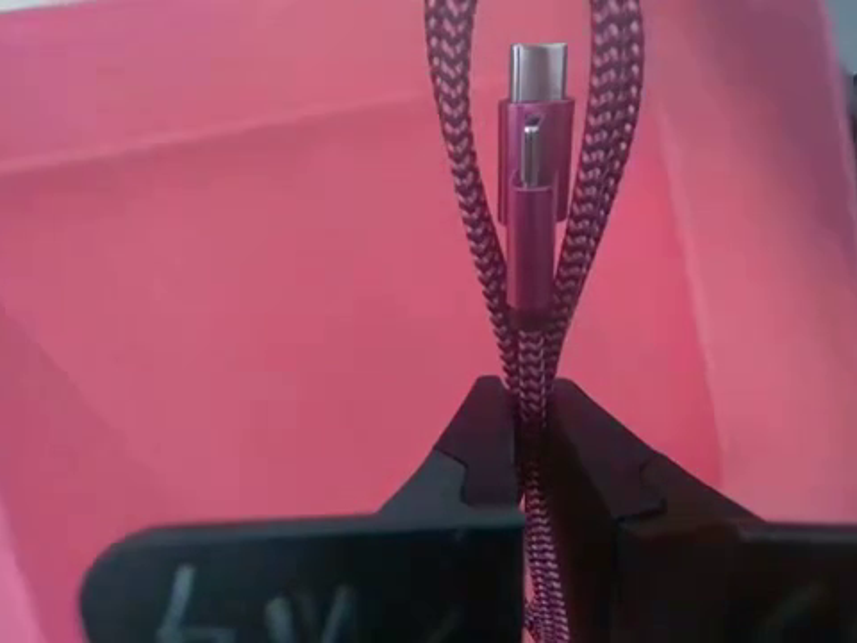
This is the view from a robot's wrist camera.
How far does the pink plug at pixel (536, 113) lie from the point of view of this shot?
Around 3.1 inches

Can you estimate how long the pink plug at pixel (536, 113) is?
Around 1.5 inches

